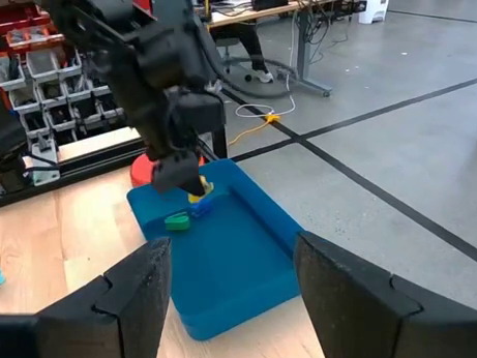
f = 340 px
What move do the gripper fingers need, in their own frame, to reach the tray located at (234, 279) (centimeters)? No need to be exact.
4 centimetres right, 22 centimetres down and 29 centimetres forward.
